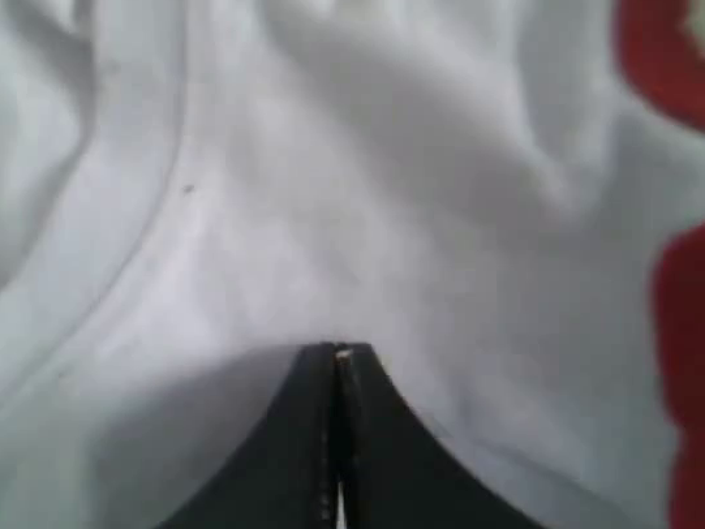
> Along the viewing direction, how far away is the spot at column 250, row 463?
3.1in.
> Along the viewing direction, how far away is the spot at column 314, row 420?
3.5in.
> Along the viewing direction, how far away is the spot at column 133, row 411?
4.5in.
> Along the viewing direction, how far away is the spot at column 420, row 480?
3.0in.
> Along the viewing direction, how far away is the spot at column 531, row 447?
4.7in.
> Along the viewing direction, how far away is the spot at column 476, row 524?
2.6in.
